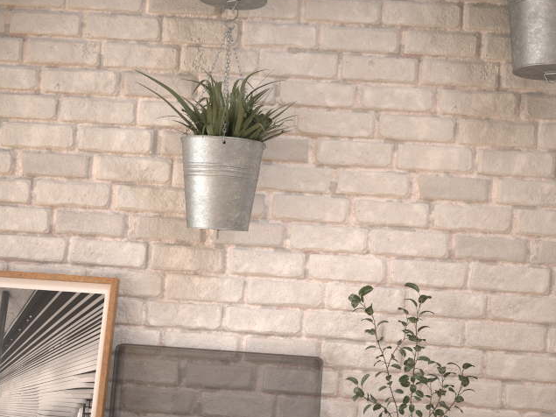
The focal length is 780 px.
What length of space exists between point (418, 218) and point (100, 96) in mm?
857

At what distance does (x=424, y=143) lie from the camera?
1.91 m

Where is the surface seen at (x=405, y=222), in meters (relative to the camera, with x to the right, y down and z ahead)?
(0.32, 0.04, 1.91)

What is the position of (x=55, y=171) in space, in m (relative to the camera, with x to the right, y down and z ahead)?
(-0.56, -0.09, 1.98)

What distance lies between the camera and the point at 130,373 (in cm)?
193

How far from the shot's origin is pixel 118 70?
197 cm

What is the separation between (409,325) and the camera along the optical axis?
6.23ft

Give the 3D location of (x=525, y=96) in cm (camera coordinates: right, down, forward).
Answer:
(61, -28, 190)

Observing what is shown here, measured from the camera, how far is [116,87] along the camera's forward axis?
6.47ft

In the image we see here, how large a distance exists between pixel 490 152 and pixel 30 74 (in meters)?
1.17

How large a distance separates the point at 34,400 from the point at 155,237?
0.48m

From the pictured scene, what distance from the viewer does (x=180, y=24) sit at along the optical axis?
1965mm

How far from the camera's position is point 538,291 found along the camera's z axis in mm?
1880

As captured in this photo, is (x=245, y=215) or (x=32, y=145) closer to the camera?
(x=245, y=215)

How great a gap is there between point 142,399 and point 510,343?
3.00 ft

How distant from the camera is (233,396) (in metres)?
1.91

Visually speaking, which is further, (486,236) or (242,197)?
(486,236)

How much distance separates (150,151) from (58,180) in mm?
244

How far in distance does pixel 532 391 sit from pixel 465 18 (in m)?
0.93

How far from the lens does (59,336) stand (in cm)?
190

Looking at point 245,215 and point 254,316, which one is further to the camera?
point 254,316
